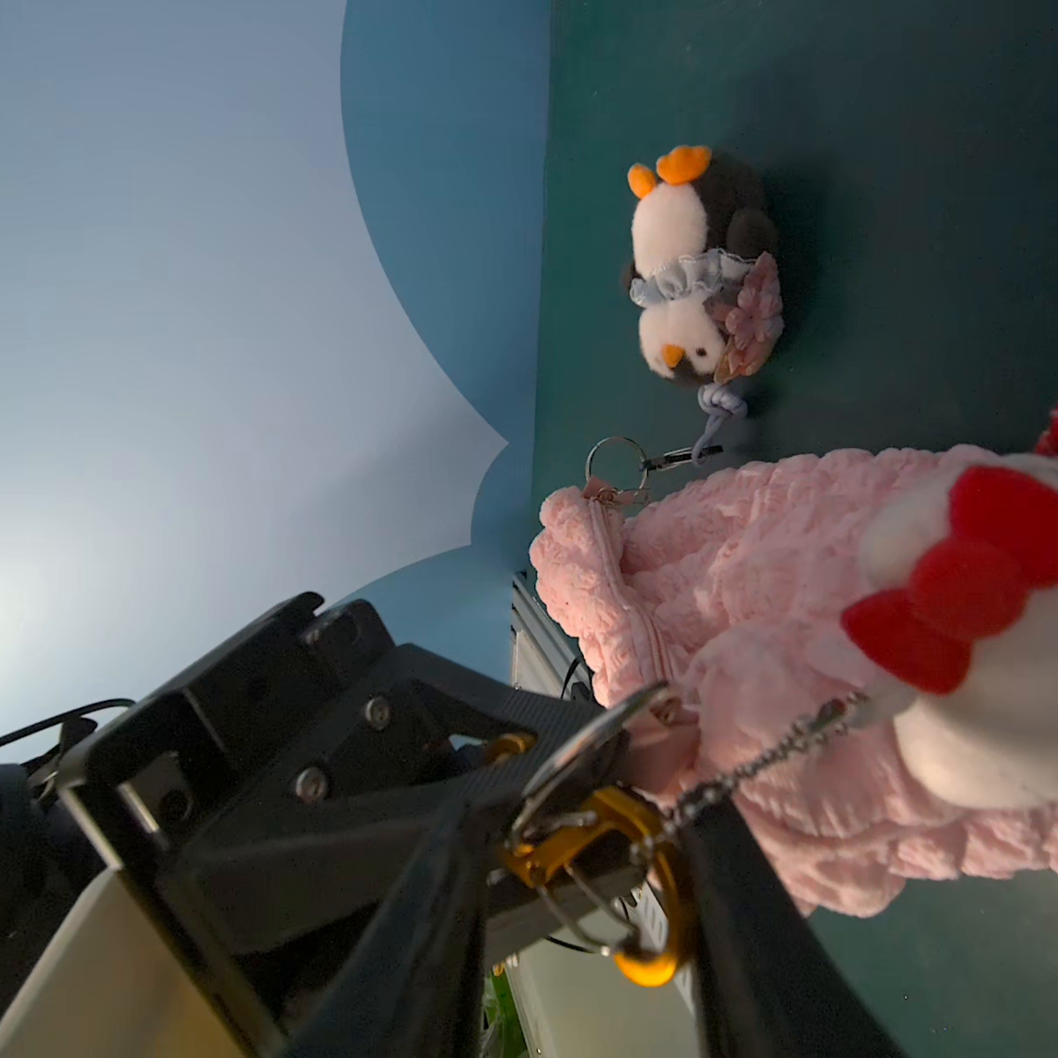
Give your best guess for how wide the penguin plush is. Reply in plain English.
A grasp on the penguin plush requires a jaw opening of about 7.3 centimeters.
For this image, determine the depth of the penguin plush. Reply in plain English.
The depth at the penguin plush is 28.9 centimeters.
